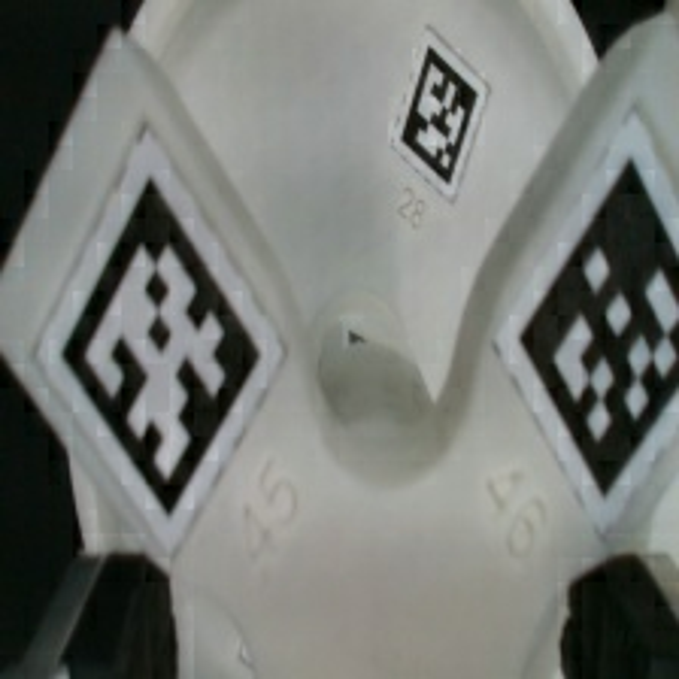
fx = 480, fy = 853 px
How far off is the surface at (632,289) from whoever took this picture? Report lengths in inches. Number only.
2.4

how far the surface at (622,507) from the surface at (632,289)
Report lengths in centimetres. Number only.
1.7

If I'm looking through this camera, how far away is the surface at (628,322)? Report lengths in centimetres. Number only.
6.3

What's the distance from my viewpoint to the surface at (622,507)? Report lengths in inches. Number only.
2.5

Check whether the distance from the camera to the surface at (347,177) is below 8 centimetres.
No

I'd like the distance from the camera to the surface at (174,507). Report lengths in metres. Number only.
0.062

